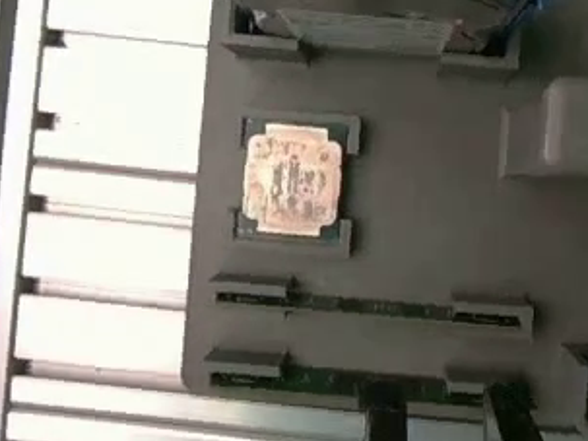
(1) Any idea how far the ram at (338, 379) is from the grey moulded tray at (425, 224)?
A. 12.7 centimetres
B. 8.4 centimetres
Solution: B. 8.4 centimetres
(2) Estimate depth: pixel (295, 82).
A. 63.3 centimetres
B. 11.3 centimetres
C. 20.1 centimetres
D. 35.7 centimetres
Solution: D. 35.7 centimetres
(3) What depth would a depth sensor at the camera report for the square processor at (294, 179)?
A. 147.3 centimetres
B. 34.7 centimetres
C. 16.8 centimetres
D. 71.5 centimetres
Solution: B. 34.7 centimetres
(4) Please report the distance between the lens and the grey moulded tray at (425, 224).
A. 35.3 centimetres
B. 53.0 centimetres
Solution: A. 35.3 centimetres
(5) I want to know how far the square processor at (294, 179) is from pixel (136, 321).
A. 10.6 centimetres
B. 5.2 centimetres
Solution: A. 10.6 centimetres
